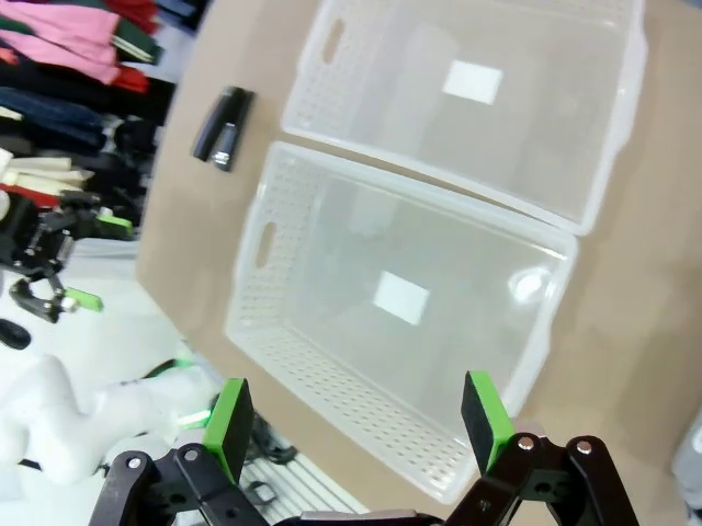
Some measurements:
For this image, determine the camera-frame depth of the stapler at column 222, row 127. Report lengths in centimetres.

49.6 cm

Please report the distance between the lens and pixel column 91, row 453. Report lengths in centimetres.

52.4 cm

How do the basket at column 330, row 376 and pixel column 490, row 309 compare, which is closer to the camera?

pixel column 490, row 309

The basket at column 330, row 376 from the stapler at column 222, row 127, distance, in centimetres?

35.3 cm

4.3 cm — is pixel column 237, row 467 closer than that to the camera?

nope

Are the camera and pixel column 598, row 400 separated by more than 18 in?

nope

